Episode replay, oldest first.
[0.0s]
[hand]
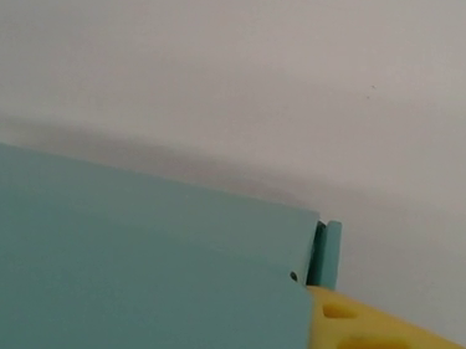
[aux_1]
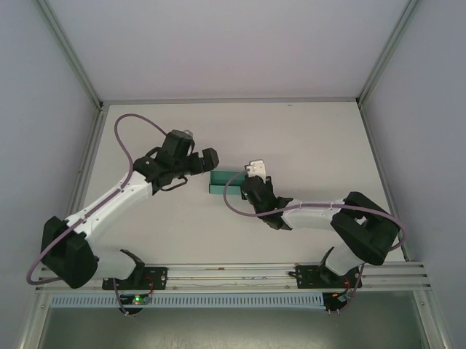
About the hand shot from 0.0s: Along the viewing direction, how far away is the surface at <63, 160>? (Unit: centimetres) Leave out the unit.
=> 22
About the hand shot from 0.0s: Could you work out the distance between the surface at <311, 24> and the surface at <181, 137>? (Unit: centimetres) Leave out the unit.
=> 10
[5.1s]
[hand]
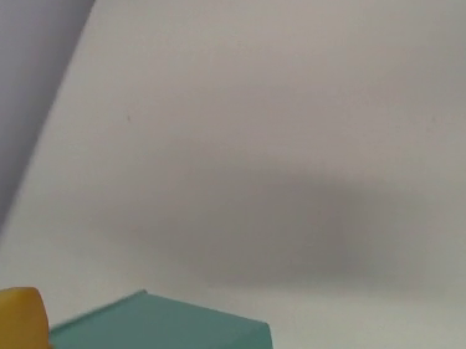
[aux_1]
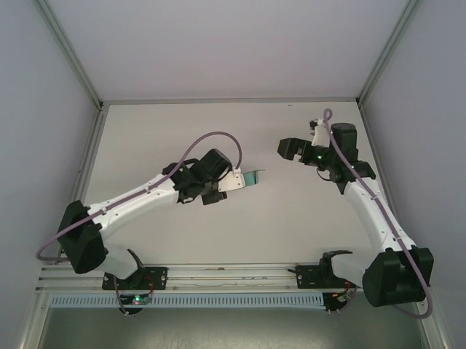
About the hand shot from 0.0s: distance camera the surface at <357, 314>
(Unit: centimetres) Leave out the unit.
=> 8
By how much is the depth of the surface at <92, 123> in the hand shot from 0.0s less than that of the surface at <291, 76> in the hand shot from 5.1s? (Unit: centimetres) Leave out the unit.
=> 21
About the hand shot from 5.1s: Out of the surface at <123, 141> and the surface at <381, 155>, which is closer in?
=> surface at <381, 155>
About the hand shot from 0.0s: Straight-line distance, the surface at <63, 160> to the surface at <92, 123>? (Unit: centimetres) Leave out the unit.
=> 2
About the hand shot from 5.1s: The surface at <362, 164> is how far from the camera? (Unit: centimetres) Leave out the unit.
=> 36
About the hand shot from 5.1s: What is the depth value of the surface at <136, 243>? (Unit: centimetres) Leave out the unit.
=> 53
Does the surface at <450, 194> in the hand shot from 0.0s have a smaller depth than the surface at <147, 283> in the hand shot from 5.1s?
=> yes
